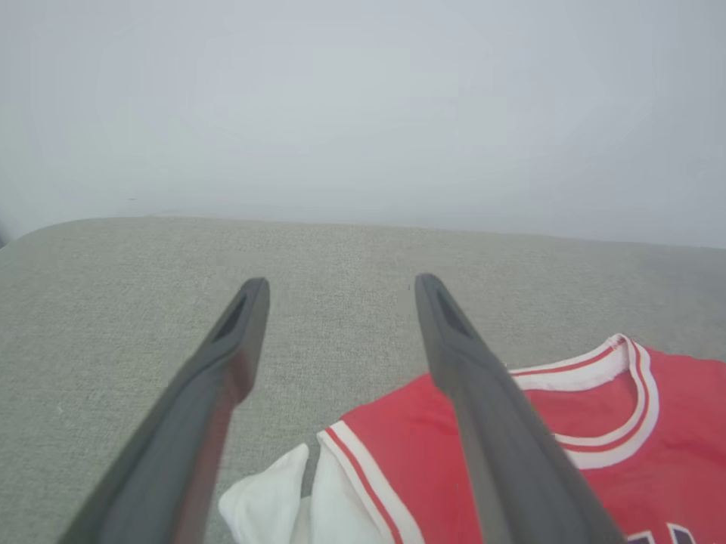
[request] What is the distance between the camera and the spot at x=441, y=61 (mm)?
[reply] around 491 millimeters
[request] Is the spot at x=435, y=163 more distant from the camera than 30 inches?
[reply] no
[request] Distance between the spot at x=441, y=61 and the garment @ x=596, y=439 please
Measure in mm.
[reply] around 473 millimeters
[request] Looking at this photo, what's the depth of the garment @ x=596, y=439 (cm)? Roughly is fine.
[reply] around 22 centimeters
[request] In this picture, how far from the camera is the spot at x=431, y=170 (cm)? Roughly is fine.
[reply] around 58 centimeters
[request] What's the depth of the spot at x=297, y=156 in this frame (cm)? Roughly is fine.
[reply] around 57 centimeters
